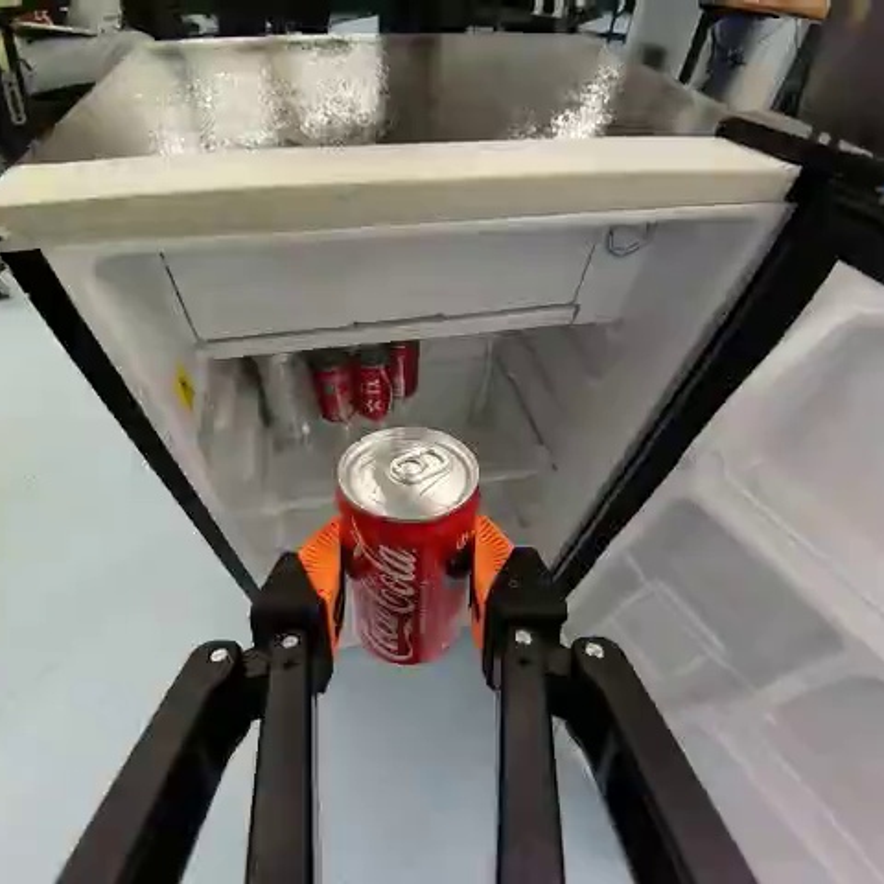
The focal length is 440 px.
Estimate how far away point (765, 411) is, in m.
0.270
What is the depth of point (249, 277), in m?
0.328
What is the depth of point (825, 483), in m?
0.274
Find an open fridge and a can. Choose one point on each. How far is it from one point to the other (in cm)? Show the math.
Open fridge: at (391, 185), depth ≈ 21.6 cm
Can: at (404, 593), depth ≈ 14.3 cm
Difference across the image ≈ 18.0 cm
Depth difference = 21.6 − 14.3 = 7.3 cm
Distance = √(difference across the image² + depth difference²) = √(18.0² + 7.3²) = 19.4 cm
